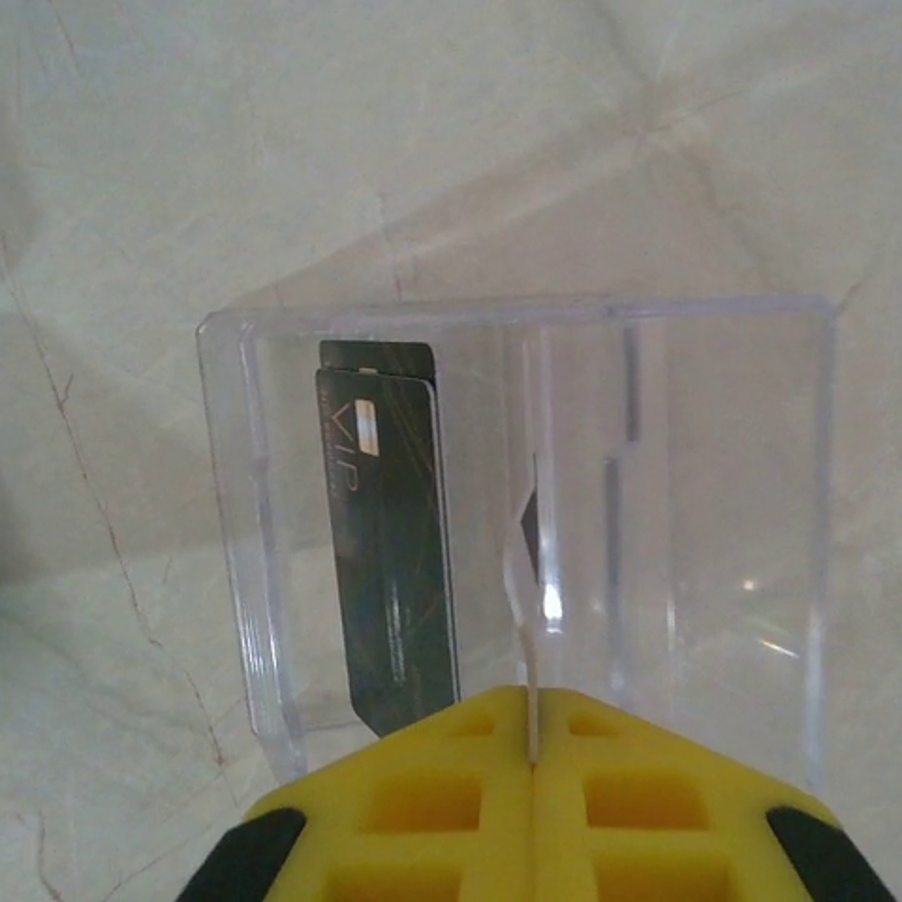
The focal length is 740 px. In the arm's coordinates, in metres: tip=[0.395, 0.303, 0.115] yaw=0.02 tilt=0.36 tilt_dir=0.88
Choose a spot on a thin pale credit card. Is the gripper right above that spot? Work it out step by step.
Thin pale credit card: at (532, 711)
Spot straight below the gripper: (467, 587)
Error right in the image ~ -0.002 m
Error up in the image ~ 0.008 m, ignoring height (the point only appears below the landing spot because of the viewpoint)
Image right, in the arm's axes = (cos(yaw), sin(yaw)) = (cos(0.02), sin(0.02)) = (1.000, 0.020)
Image up, in the arm's axes = (-sin(yaw), cos(yaw)) = (-0.020, 1.000)
Move = error right * image right + error up * image up = -0.002 * (1.000, 0.020) + 0.008 * (-0.020, 1.000) = (-0.002, 0.008) m
Target = tip + move = (0.395, 0.303) + (-0.002, 0.008) = (0.393, 0.311) m
Length of the move = sqrt((-0.002)**2 + 0.008**2) = 0.008 m
Lined up (within 0.02 m)? 0.008 < 0.02, so yes
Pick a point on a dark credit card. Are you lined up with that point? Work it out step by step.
Dark credit card: at (389, 528)
Spot straight below the gripper: (467, 587)
Error right in the image ~ -0.013 m
Error up in the image ~ 0.009 m
Image right, in the arm's axes = (cos(yaw), sin(yaw)) = (cos(0.02), sin(0.02)) = (1.000, 0.020)
Image up, in the arm's axes = (-sin(yaw), cos(yaw)) = (-0.020, 1.000)
Move = error right * image right + error up * image up = -0.013 * (1.000, 0.020) + 0.009 * (-0.020, 1.000) = (-0.013, 0.009) m
Target = tip + move = (0.395, 0.303) + (-0.013, 0.009) = (0.382, 0.312) m
Length of the move = sqrt((-0.013)**2 + 0.009**2) = 0.016 m
Lined up (within 0.02 m)? 0.016 < 0.02, so yes
